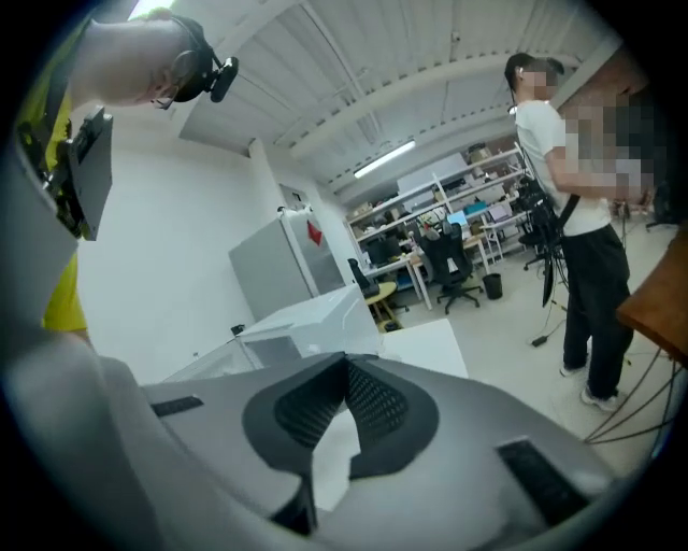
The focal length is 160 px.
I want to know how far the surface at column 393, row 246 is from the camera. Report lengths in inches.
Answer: roughly 114.9 in
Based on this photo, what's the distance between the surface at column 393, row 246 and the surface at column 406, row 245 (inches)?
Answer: roughly 21.5 in
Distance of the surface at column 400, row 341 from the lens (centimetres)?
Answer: roughly 56.3 cm
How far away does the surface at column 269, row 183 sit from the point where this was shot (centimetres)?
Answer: roughly 152.6 cm
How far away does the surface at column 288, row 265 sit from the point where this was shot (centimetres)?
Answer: roughly 87.8 cm
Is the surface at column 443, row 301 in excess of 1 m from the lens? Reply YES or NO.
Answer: YES
